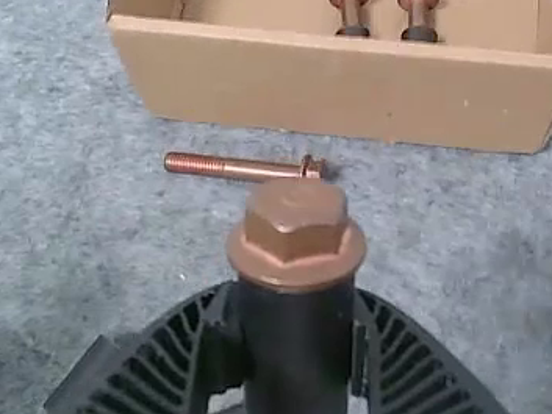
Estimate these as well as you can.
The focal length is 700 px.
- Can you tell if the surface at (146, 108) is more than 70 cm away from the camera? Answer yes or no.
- No
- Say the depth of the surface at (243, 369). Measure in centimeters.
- Approximately 12.0 cm
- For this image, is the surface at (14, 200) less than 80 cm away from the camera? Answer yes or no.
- Yes
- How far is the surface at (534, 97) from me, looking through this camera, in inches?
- Approximately 10.8 in
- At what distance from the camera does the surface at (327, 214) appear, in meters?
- Approximately 0.104 m
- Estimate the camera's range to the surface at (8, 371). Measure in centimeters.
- Approximately 30.1 cm
